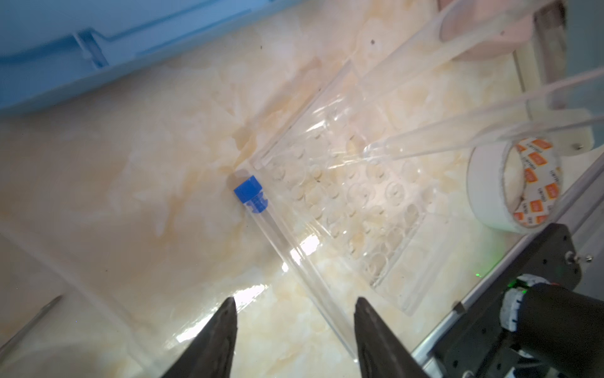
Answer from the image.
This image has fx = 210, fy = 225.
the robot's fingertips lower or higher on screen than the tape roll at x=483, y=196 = lower
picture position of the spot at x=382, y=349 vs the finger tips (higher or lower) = lower
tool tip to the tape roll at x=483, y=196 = 19.4 centimetres
